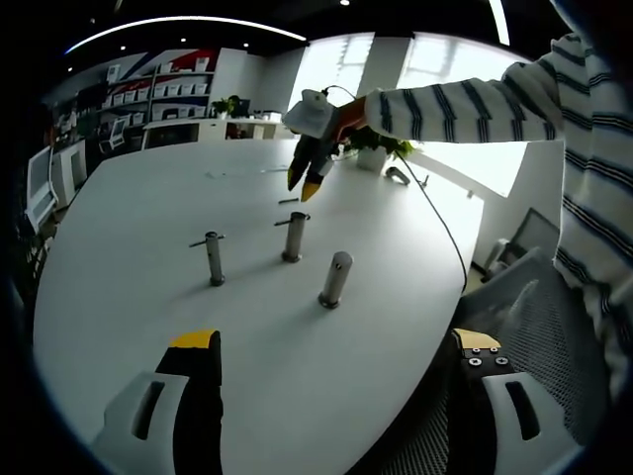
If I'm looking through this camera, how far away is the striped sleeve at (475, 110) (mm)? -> 201 mm
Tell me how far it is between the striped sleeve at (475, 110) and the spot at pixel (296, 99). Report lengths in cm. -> 420.7 cm
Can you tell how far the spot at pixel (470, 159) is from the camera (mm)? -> 1862 mm
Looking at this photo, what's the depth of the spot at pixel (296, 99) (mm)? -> 3381 mm
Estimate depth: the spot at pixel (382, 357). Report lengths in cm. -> 18.5 cm
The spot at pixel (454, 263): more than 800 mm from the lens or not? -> No
